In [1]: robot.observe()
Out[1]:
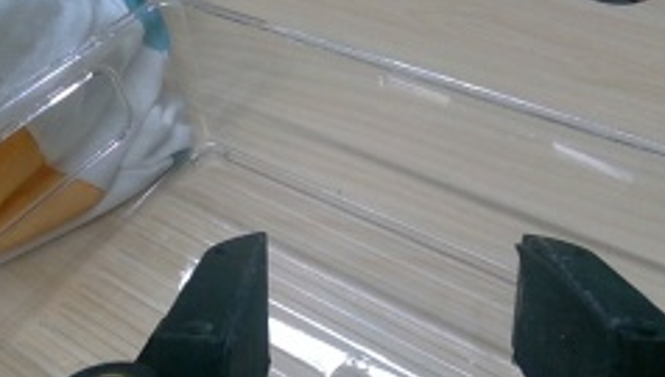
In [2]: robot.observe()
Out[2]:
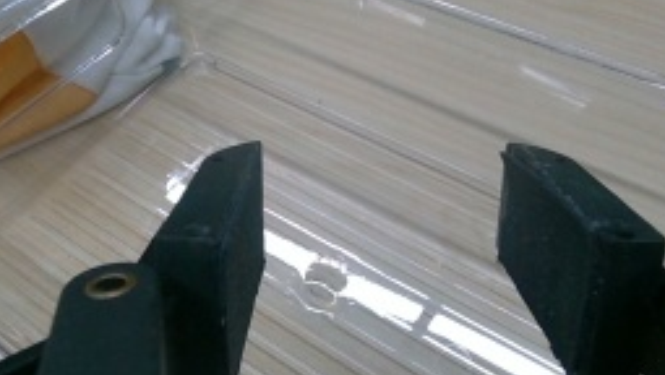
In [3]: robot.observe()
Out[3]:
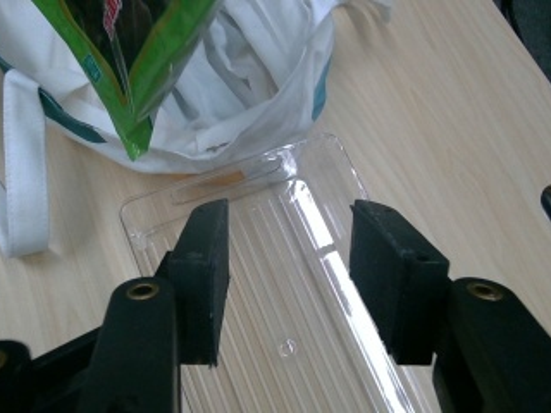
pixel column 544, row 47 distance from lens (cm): 137
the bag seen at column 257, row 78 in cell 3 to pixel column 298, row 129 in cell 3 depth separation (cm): 7
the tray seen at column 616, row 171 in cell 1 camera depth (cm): 27
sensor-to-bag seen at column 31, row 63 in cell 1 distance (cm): 21
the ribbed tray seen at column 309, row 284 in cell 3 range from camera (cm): 31
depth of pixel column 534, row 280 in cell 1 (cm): 9
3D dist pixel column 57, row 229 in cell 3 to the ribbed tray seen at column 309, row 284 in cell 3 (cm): 20
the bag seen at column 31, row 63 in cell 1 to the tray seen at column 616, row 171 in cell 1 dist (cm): 24
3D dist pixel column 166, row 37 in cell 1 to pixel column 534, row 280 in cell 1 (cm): 25
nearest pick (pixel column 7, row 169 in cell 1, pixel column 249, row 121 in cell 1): pixel column 7, row 169 in cell 1
